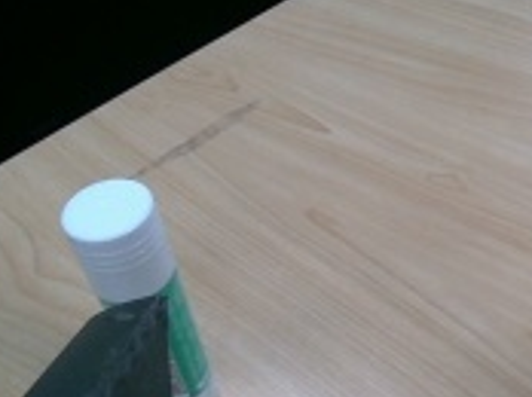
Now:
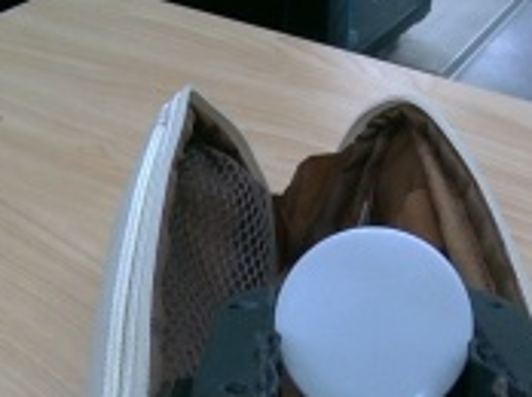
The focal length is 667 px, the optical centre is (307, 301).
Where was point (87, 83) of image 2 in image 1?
[417, 88]
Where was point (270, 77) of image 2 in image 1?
out of view
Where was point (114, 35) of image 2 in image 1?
[433, 22]
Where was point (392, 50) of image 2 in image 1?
out of view
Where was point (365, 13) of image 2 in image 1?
out of view
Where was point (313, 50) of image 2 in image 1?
out of view
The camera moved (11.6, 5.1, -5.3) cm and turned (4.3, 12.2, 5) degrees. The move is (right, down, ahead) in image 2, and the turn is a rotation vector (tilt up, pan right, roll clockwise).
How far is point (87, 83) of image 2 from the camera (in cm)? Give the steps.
Same point in image 1: (417, 88)
Lens distortion: small
Corrected for the turn = (417, 88) rotated by (-4.3, -12.2, -5) degrees = (257, 141)
Parallax in x = 257 - 87 = 170 px
Pixels from centre = 257 - 307 = -50 px
Depth = (focal length × move right - pixels from centre × move ahead) / parallax = (667 × 11.6 - (-50) × (-5.3)) / 170 = (7737.2 - 265) / 170 = 7472.2 / 170 = 44.0 cm
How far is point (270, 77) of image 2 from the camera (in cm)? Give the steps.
Same point in image 1: out of view, so can't triangulate
Estimated depth ≈ 44.6 cm
